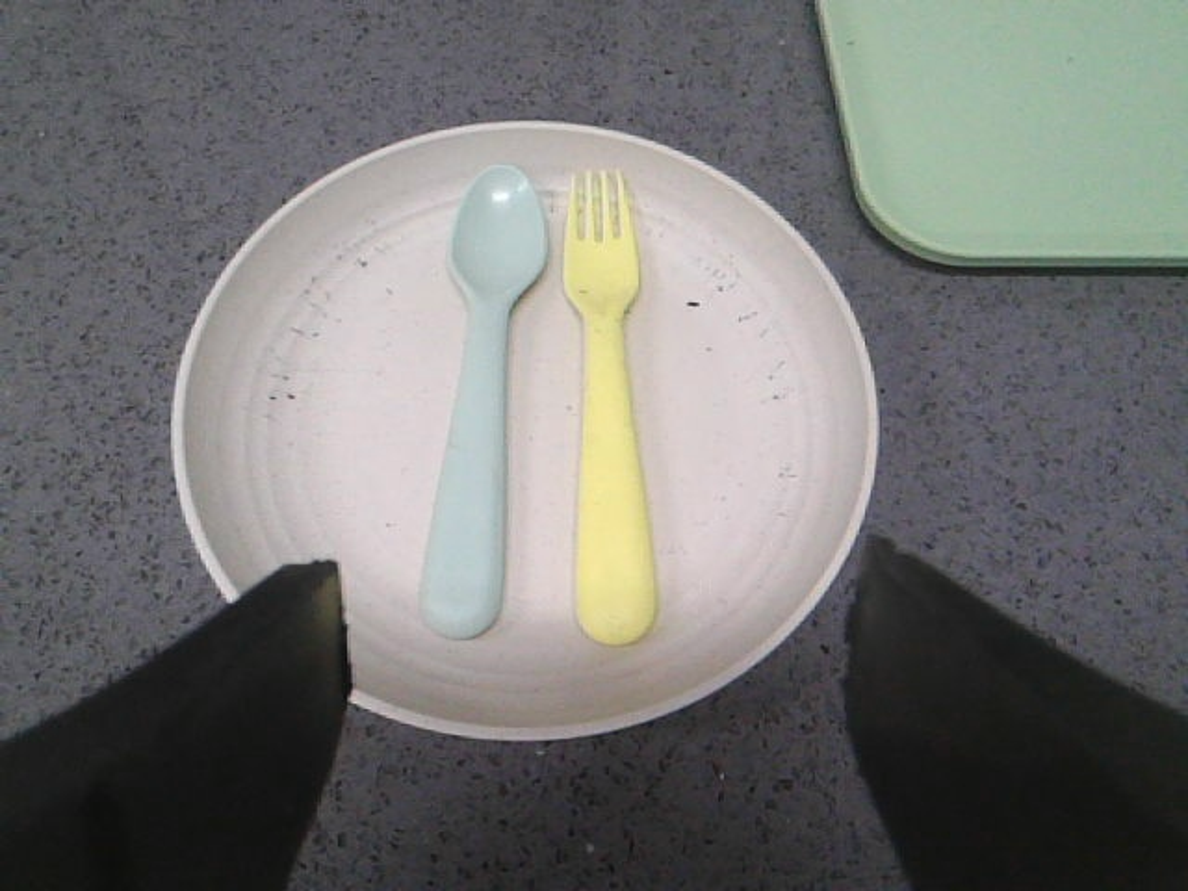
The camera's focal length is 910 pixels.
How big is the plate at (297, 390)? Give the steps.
Physical size ~ 19.3 cm
Edges: (173, 431), (877, 431)
Size in the image = 877 - 173 = 704 px
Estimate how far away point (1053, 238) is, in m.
0.321
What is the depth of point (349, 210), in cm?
29.8
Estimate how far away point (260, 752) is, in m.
0.084
